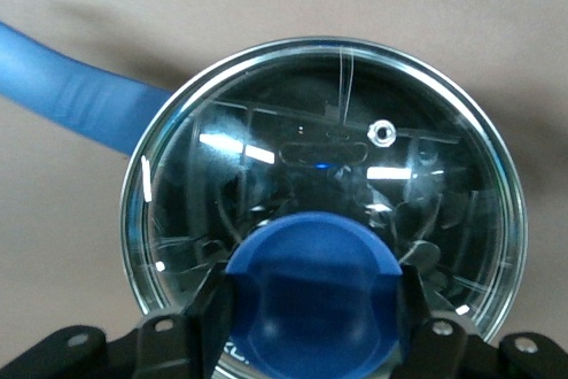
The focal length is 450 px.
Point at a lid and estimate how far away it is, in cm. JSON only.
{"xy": [341, 126], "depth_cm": 18.2}
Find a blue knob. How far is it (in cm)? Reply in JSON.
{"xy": [314, 276], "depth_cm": 14.6}
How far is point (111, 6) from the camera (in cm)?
28.0
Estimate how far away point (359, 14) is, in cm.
28.2
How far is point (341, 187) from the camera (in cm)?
18.1
